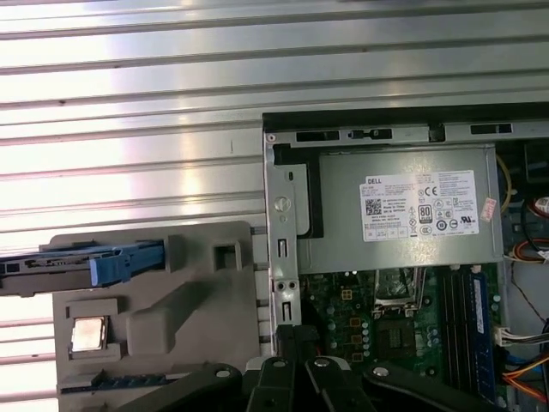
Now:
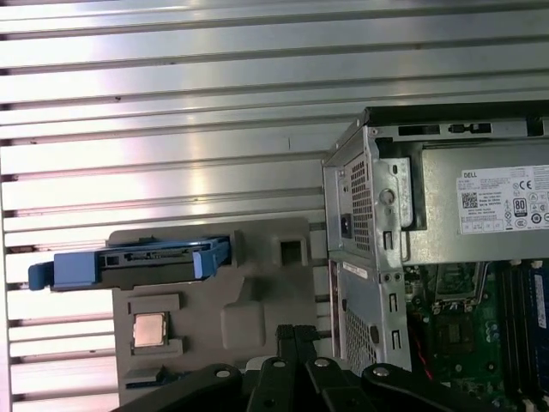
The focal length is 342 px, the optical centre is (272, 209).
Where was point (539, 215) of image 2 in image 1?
[444, 221]
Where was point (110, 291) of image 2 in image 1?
[52, 295]
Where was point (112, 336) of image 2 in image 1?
[53, 341]
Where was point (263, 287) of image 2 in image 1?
[205, 292]
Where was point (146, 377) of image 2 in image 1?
[81, 382]
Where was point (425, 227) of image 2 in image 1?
[321, 235]
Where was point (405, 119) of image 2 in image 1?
[303, 125]
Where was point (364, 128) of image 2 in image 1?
[264, 134]
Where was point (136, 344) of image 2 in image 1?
[74, 349]
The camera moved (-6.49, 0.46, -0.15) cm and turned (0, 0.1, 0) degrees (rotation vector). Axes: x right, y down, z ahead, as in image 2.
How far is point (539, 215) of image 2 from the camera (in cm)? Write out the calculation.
In image 1: (444, 221)
Lens distortion: small
With the camera's turn undone = (444, 221) rotated by (0, -0.1, 0) degrees = (443, 221)
Disparity in x = 443 - 539 = -96 px
Pixels from centre = 443 - 272 = 171 px
Depth = (focal length · move right - pixels from centre · move ahead) / disparity = (342 · (-6.49) - 171 · (-0.15)) / (-96) = (-2219.58 - (-25.65)) / (-96) = -2193.93 / (-96) = 22.9 cm
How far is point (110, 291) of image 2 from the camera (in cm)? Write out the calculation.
In image 1: (52, 295)
Lens distortion: small
With the camera's turn undone = (52, 295) rotated by (0, -0.1, 0) degrees = (51, 295)
Disparity in x = 51 - 110 = -59 px
Pixels from centre = 51 - 272 = -221 px
Depth = (focal length · move right - pixels from centre · move ahead) / disparity = (342 · (-6.49) - (-221) · (-0.15)) / (-59) = (-2219.58 - 33.15) / (-59) = -2252.73 / (-59) = 38.2 cm
